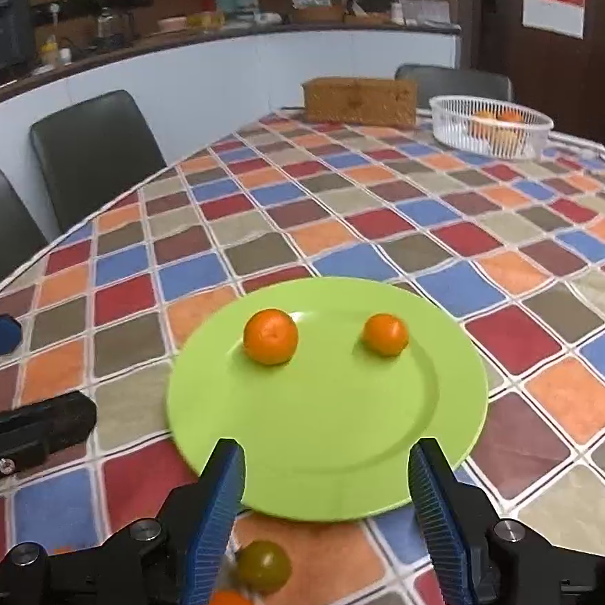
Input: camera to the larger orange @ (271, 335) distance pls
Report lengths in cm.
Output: ~30.4 cm
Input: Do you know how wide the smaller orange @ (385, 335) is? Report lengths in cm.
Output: ~3.6 cm
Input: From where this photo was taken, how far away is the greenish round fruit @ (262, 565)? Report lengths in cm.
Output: ~18.7 cm
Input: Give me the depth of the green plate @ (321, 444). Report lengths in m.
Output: ~0.262 m
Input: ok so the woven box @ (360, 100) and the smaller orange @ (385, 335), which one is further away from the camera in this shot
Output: the woven box
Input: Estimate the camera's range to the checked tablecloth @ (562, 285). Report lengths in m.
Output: ~0.393 m
